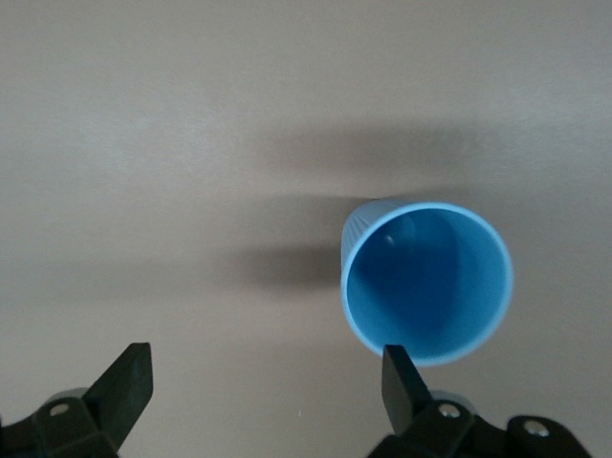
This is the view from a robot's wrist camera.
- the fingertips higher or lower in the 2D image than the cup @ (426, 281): lower
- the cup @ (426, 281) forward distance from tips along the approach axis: 9.8 centimetres
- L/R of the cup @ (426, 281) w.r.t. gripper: right
